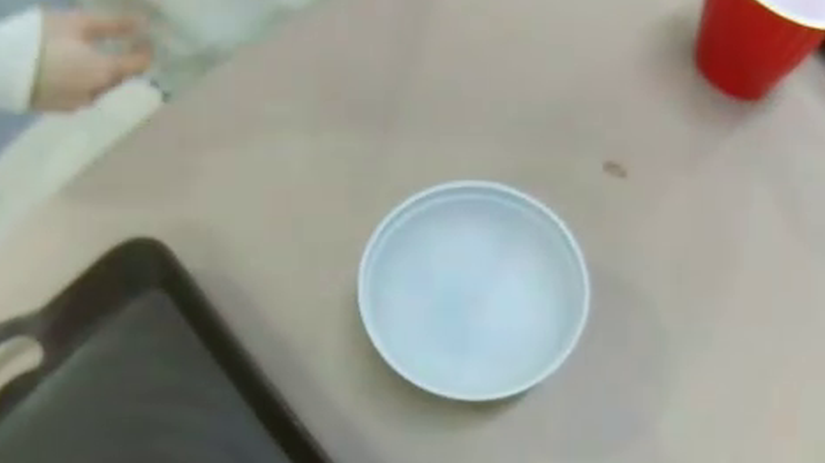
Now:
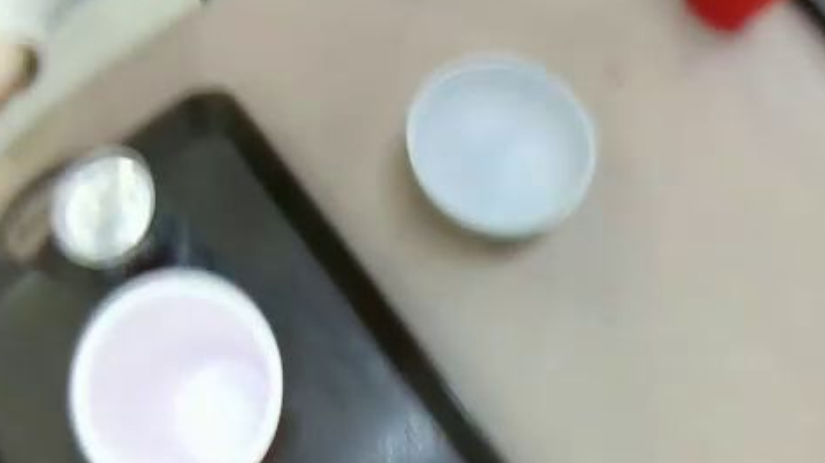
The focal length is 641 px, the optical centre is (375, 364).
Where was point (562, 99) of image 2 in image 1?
[547, 224]
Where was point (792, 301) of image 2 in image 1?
out of view
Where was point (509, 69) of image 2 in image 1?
[481, 191]
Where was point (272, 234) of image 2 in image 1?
[221, 404]
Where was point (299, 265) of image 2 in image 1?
[251, 441]
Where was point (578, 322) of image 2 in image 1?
out of view
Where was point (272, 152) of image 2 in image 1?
[211, 313]
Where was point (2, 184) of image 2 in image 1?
out of view
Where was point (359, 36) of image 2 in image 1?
[313, 153]
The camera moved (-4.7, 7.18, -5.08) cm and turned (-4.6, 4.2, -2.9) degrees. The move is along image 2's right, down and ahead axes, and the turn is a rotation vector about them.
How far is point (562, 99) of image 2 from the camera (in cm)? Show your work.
In image 1: (547, 224)
Lens distortion: too large to triangulate
Depth by eye ≈ 36.2 cm
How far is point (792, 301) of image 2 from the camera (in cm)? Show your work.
In image 1: out of view, so can't triangulate
Depth by eye ≈ 39.4 cm
